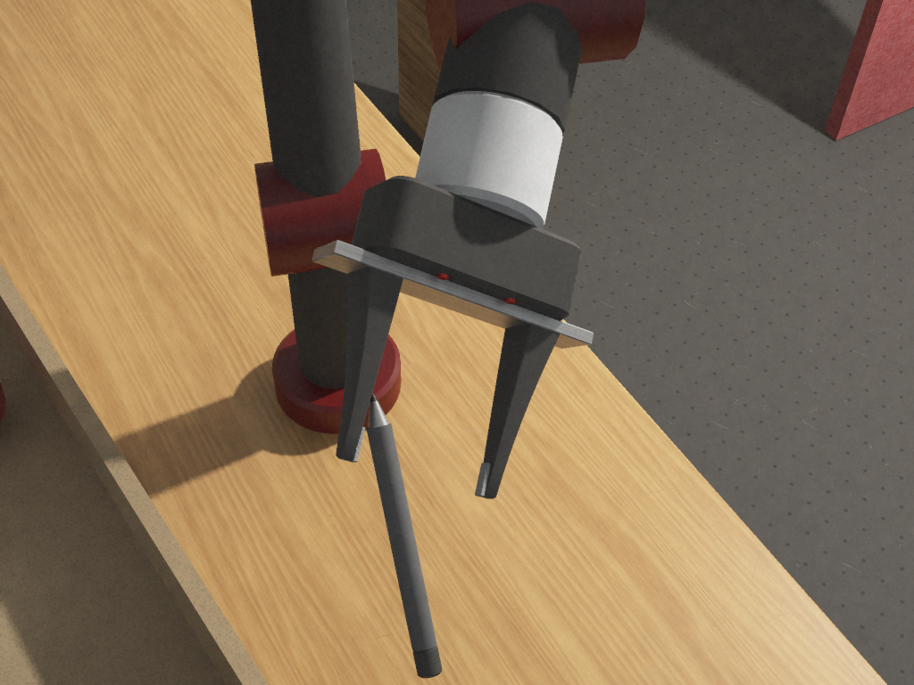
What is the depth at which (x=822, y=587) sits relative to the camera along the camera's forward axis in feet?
5.178

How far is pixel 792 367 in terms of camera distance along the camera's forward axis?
1.829 m

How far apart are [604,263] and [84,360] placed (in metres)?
1.129

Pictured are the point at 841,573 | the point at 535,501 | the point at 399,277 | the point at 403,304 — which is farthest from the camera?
the point at 841,573

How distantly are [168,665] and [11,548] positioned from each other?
0.160 meters

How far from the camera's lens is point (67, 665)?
817 mm

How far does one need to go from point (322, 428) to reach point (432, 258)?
1.576ft

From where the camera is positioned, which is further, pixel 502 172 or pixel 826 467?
pixel 826 467

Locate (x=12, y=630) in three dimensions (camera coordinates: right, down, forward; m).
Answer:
(-0.314, 0.203, 0.834)

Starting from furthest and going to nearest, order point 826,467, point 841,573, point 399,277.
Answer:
point 826,467, point 841,573, point 399,277

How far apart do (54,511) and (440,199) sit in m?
0.539

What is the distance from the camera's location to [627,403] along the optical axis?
0.983 m

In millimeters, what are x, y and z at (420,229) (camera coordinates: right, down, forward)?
(-15, -47, 487)

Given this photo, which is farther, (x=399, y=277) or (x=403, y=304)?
(x=403, y=304)

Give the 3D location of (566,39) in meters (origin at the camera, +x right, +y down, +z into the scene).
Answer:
(0.048, -0.134, 0.522)

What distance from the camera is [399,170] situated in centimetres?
116.9

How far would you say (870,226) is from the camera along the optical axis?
2043 millimetres

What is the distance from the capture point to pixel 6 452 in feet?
3.062

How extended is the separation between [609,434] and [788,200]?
1.255 m

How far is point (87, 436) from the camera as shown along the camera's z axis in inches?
34.01

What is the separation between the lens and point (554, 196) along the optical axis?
81.68 inches

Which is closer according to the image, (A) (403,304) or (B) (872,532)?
(A) (403,304)

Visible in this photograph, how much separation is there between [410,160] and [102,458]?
1.553 feet
